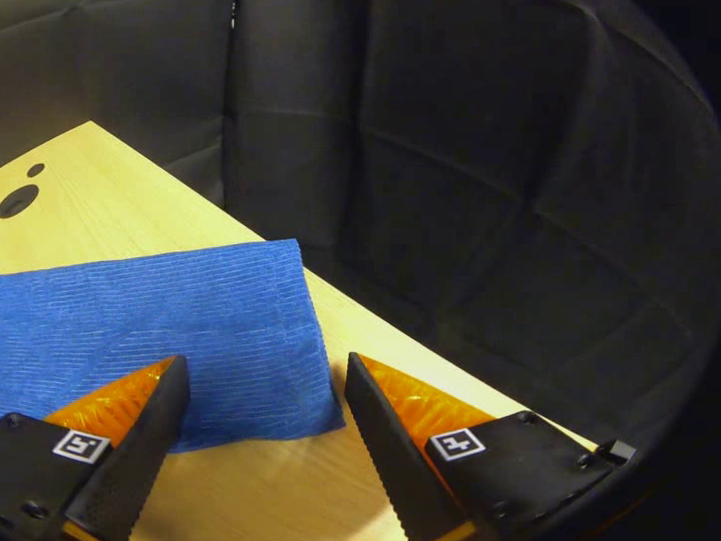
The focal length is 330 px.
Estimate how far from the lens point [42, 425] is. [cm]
The depth is 4.4 cm.
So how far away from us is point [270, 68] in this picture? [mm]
403 mm from the camera.
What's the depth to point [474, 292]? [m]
I'd say 0.582 m.
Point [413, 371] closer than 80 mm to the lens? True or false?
False
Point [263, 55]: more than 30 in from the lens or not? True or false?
False
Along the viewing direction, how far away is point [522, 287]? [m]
0.529 m, roughly.
